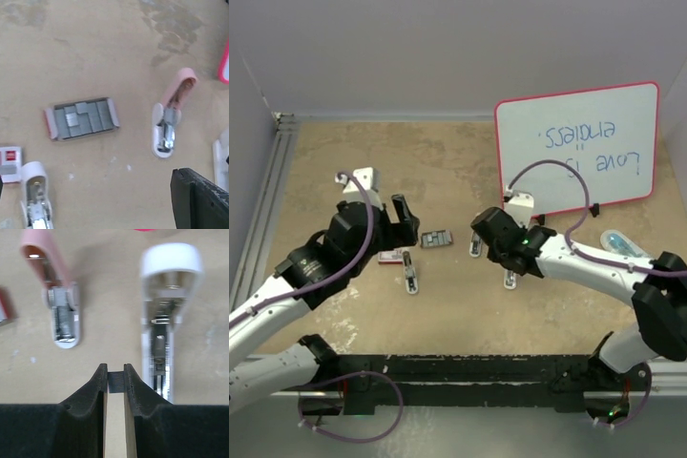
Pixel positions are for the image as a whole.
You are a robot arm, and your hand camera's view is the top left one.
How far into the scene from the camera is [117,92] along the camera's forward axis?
1.334 ft

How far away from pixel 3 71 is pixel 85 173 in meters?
0.15

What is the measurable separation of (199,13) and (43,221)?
1.189 ft

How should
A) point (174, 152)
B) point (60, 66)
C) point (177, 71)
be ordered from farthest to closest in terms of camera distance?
1. point (177, 71)
2. point (174, 152)
3. point (60, 66)

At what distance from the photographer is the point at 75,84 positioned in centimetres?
38.9

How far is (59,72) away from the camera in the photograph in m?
0.39

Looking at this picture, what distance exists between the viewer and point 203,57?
0.47m

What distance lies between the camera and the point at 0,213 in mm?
326

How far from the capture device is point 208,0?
0.50 metres

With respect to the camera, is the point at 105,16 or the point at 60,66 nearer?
the point at 60,66

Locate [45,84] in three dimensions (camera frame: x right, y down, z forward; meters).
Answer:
(-0.080, -0.034, 0.375)

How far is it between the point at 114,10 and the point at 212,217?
0.38 m

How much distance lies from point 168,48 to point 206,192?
36.2cm

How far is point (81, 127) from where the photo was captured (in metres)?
0.37

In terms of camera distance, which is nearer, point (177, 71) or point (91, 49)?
point (91, 49)

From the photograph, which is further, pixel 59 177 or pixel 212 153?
pixel 212 153

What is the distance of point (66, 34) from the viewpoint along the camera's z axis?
0.40 m

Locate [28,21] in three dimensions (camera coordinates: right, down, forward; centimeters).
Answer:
(-10.3, -11.1, 38.6)

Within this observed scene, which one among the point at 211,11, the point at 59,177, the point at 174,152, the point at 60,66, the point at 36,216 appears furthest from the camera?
the point at 211,11

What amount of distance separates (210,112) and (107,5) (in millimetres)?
201

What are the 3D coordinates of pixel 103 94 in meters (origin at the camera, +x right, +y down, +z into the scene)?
(-0.013, -0.024, 0.400)

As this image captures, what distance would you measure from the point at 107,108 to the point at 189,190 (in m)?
0.26

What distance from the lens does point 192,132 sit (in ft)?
1.42
